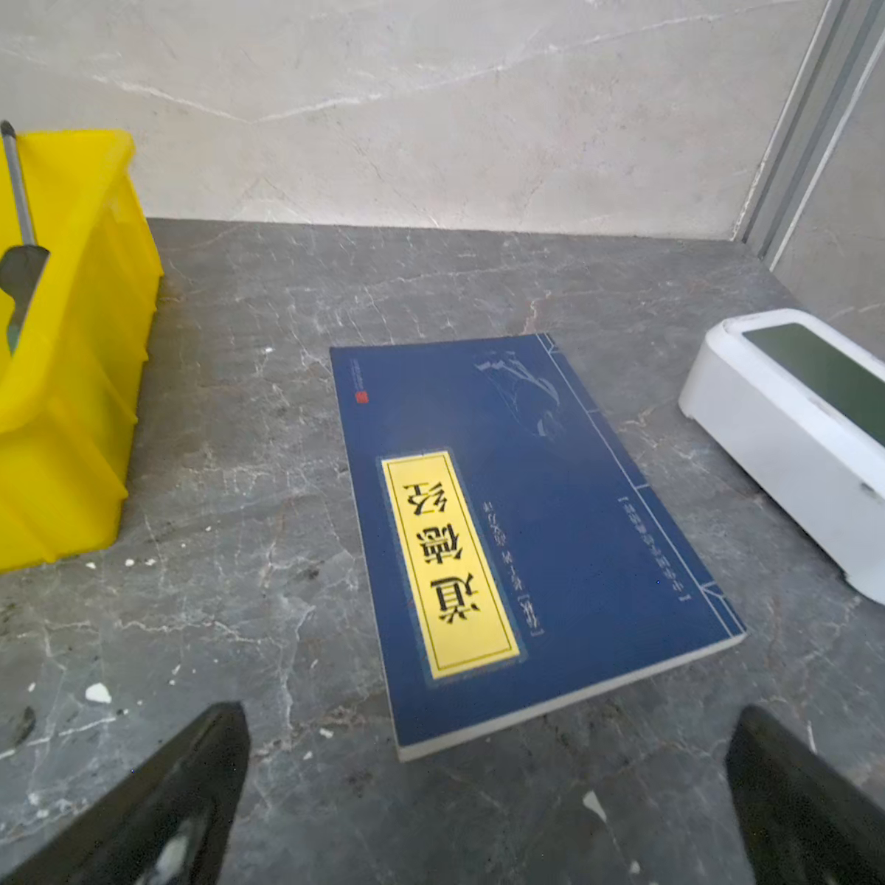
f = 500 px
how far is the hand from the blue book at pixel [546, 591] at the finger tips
96 mm away.

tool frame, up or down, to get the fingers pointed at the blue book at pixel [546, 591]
Go down.

